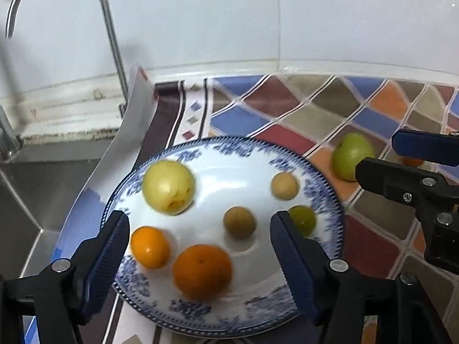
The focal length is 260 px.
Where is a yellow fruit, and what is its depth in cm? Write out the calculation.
Pixel: (168, 185)
Endpoints: (169, 160), (169, 215)
Span in pixels = 215 - 160 = 55 px
Actual span ≈ 4.8 cm
Distance from the camera = focal length · actual span / span in pixels = 260 · 4.8 / 55 = 22.7 cm
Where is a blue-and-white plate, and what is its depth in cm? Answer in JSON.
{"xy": [322, 194], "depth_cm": 22.1}
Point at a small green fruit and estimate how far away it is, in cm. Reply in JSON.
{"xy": [303, 219], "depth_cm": 19.1}
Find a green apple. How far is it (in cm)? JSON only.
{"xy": [351, 154], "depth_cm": 22.3}
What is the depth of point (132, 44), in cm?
37.6
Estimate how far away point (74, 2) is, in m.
0.328
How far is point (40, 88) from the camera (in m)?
0.424
